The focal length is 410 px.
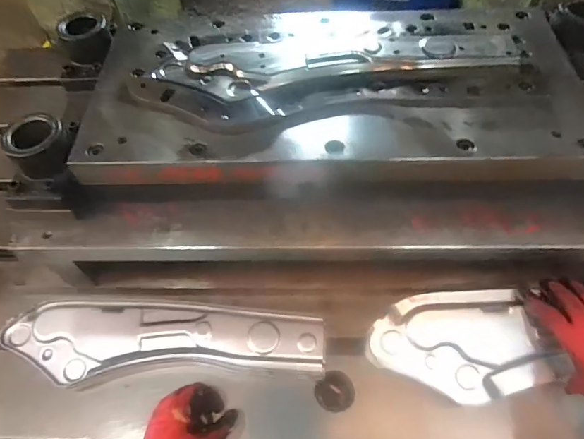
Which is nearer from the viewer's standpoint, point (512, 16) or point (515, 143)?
point (515, 143)

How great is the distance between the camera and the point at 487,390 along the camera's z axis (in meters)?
0.51

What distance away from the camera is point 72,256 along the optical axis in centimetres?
53.5

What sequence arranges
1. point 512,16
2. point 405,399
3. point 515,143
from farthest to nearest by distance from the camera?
1. point 512,16
2. point 405,399
3. point 515,143

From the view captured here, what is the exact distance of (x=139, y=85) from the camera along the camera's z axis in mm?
529

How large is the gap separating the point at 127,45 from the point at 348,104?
13.32 inches

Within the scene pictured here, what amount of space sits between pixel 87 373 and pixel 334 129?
45.2 cm

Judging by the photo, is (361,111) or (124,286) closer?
(361,111)

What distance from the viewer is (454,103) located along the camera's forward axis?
507 mm

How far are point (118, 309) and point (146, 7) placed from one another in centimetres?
87.8

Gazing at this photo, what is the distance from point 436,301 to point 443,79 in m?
0.27

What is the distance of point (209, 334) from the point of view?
1.833 feet

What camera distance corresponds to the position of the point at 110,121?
0.50m

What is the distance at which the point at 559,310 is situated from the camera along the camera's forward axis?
0.49 m

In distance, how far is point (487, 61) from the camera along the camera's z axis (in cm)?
52.5

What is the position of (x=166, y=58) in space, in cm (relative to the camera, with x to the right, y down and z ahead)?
(-17.3, -21.9, 55.8)

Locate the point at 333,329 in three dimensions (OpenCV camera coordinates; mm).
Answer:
(58, 156, 587)

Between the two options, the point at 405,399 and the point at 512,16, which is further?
the point at 512,16

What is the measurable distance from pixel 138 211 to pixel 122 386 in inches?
9.78

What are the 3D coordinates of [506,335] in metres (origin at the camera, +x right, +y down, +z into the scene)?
(0.259, 0.141, 0.511)

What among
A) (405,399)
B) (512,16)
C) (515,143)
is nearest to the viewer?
(515,143)

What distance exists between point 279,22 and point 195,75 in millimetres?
175

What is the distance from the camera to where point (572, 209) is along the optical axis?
0.52m
